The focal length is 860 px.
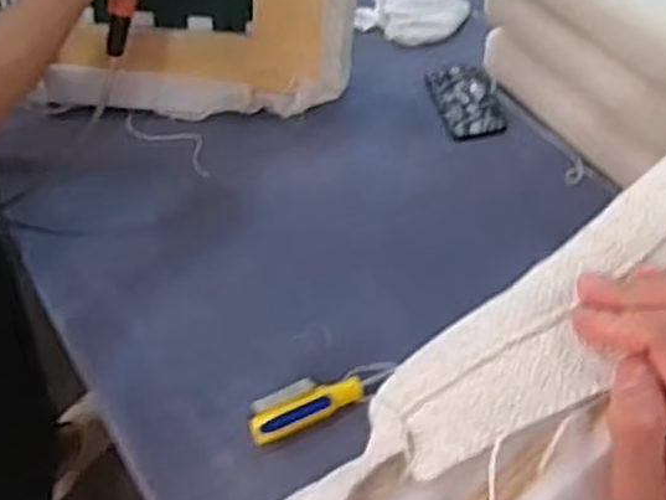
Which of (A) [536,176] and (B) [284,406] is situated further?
(A) [536,176]

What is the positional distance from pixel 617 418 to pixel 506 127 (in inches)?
34.58

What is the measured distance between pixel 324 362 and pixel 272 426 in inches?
4.00

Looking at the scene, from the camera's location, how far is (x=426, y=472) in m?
0.35

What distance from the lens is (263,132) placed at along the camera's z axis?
121.5 cm

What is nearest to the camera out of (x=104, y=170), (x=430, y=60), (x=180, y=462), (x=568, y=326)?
(x=568, y=326)

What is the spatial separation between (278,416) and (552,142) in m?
0.55

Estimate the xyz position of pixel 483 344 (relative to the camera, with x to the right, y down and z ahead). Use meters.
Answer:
(0.068, 0.041, 0.389)

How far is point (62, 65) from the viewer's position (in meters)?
1.22

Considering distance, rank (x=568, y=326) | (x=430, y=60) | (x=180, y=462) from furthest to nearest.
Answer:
(x=430, y=60), (x=180, y=462), (x=568, y=326)

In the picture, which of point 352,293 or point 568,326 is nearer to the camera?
point 568,326

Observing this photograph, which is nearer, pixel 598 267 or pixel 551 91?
pixel 598 267

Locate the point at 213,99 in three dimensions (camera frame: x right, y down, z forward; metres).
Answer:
(-0.166, -0.217, 1.229)

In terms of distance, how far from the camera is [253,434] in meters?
0.88

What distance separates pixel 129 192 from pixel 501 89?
539 millimetres

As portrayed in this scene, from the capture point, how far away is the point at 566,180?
1.07 meters

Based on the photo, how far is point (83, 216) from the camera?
3.615ft

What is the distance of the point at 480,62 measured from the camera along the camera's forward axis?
1272 millimetres

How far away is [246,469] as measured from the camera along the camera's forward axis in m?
0.87

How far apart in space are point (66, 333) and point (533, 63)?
0.68 m

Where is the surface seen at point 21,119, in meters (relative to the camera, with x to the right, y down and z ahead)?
(-0.434, -0.190, 1.252)

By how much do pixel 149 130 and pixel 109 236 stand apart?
0.21m

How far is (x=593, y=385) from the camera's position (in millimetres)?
359
